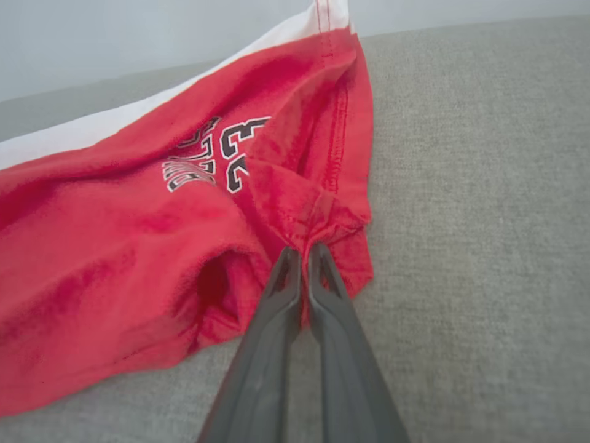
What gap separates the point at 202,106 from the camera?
6.43 inches

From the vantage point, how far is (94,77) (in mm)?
472

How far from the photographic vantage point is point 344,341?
0.065 meters

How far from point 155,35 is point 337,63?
0.353 m

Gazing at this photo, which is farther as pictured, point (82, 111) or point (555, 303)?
point (82, 111)

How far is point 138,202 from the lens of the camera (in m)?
0.146

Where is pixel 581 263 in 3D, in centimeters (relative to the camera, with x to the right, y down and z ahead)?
(9.1, 1.3, 8.6)

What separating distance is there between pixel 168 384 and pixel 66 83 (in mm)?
562

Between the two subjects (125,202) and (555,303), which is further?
(125,202)

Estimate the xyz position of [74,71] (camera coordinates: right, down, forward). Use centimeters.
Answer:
(-32.5, -22.1, 46.9)

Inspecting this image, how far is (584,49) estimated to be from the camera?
0.141m

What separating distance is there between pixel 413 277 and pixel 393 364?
0.097 ft

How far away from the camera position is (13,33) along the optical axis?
437mm

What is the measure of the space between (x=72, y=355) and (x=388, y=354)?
4.49 inches

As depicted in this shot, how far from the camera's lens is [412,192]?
11.8 centimetres

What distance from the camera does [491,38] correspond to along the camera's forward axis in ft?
0.552

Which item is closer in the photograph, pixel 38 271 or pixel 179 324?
pixel 179 324

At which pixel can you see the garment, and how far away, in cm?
(106, 259), 12.9 cm
